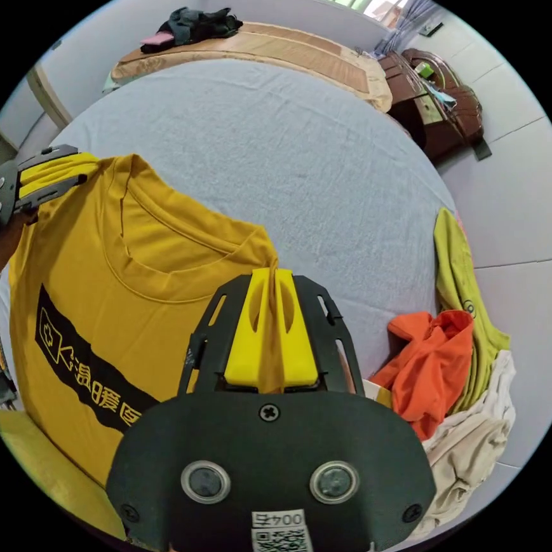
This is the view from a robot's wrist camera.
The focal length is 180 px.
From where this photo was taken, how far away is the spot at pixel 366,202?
Its depth is about 203 mm.

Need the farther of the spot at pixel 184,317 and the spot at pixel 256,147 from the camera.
That would be the spot at pixel 256,147.

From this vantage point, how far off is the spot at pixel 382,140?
Estimated at 233 mm.

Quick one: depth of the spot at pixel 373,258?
Around 198 mm.

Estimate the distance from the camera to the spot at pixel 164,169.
Looks like 149 mm.

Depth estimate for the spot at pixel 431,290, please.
Close to 228 mm.

